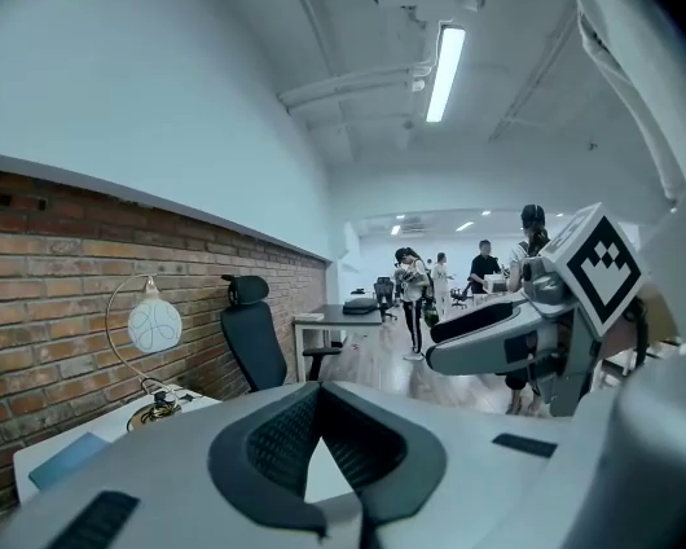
What's farther from the viewpoint: the spot at (392, 194) or the spot at (221, 390)? Of the spot at (392, 194) and the spot at (221, 390), the one sitting further away is the spot at (392, 194).
What's the camera's distance to the spot at (206, 216)? The camera is separated from the spot at (206, 216) by 71.6 cm.
Does the spot at (175, 161) sit beyond the 30 cm mark from the camera? Write 1 for yes and 0 for no. 1
What's the camera's distance to the spot at (157, 178)? The spot at (157, 178) lies at roughly 44.8 cm from the camera.
Which is nearer in depth, the spot at (368, 323) or the spot at (453, 244)? Between the spot at (368, 323) and the spot at (453, 244), the one more in the foreground is the spot at (368, 323).
Find the distance between the spot at (175, 161) and the spot at (453, 244). Going straight from the spot at (175, 161) to the spot at (453, 244) covers 648.7 cm.
